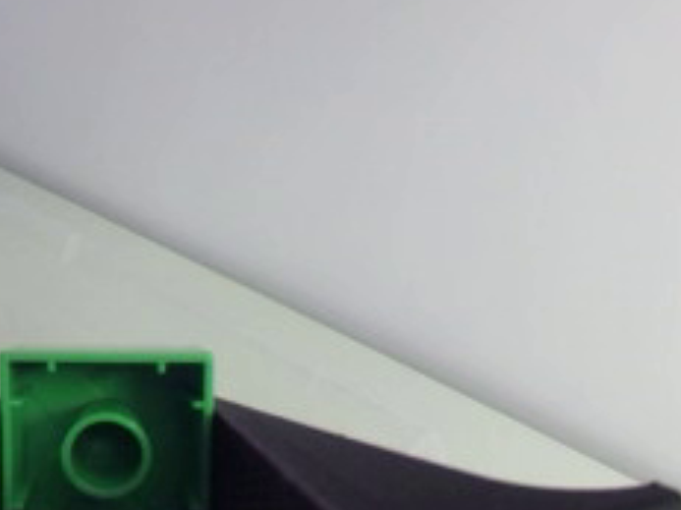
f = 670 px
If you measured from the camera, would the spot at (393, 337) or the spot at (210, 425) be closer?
spot at (210, 425)

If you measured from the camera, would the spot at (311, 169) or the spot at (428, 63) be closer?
spot at (428, 63)

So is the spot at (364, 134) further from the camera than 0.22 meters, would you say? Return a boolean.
true

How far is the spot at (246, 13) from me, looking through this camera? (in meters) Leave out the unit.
0.508

